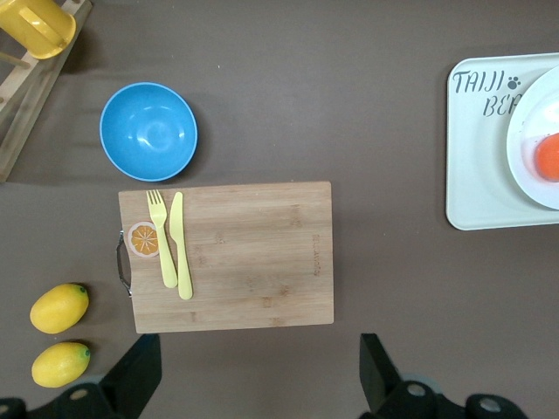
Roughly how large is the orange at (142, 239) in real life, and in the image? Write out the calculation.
Actual span ≈ 5.6 cm
Edges: (142, 222), (142, 257)
Span in pixels = 257 - 222 = 35 px
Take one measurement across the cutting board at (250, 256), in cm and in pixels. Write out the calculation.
Actual span ≈ 32.3 cm
Edges: (130, 262), (332, 252)
Span in pixels = sqrt((332 - 130)^2 + (262 - 252)^2) = 202 px
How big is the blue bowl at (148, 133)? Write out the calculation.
Actual span ≈ 13.5 cm
Edges: (148, 82), (148, 181)
Span in pixels = 181 - 82 = 99 px
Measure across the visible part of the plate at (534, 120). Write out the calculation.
Actual span ≈ 18.2 cm
Edges: (532, 83), (532, 199)
Span in pixels = 199 - 83 = 116 px
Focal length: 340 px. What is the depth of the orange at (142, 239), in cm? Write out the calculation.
Depth = focal length * actual span / span in pixels = 340 * 5.6 / 35 = 54.4 cm
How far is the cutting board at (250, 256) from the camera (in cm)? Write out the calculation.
Depth = focal length * actual span / span in pixels = 340 * 32.3 / 202 = 54.4 cm
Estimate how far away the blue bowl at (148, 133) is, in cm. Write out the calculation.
Depth = focal length * actual span / span in pixels = 340 * 13.5 / 99 = 46.4 cm
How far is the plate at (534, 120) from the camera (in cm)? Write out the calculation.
Depth = focal length * actual span / span in pixels = 340 * 18.2 / 116 = 53.3 cm
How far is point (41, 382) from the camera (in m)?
0.526
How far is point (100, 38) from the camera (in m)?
0.493
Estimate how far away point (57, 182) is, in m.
0.525
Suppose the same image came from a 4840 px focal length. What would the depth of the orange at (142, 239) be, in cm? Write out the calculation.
Depth = focal length * actual span / span in pixels = 4840 * 5.6 / 35 = 774.4 cm
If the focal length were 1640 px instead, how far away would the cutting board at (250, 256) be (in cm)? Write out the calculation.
Depth = focal length * actual span / span in pixels = 1640 * 32.3 / 202 = 262.2 cm
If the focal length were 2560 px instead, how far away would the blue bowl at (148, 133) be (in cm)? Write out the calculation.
Depth = focal length * actual span / span in pixels = 2560 * 13.5 / 99 = 349.1 cm
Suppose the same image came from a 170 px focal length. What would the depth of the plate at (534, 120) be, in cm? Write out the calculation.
Depth = focal length * actual span / span in pixels = 170 * 18.2 / 116 = 26.7 cm
